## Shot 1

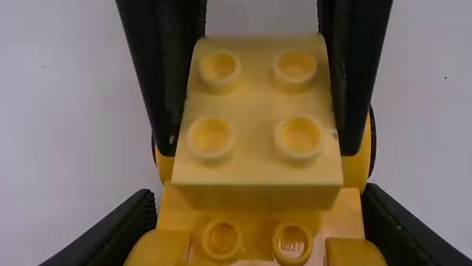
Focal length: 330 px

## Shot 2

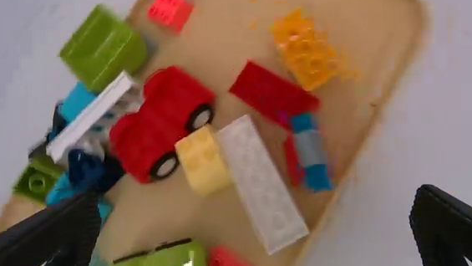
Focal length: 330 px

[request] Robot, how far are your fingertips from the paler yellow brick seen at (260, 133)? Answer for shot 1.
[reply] Straight-line range from the fingertips to the paler yellow brick seen at (260, 133): 3.3 cm.
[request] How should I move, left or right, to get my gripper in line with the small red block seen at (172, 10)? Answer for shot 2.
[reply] To bring the tool in line with the small red block seen at (172, 10), nudge it left.
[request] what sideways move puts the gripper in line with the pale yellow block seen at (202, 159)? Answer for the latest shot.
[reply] The side-to-side move that centers the gripper on the pale yellow block seen at (202, 159) is 4.0 cm left.
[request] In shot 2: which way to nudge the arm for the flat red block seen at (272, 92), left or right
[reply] With the gripper as reference, the flat red block seen at (272, 92) sits to the right.
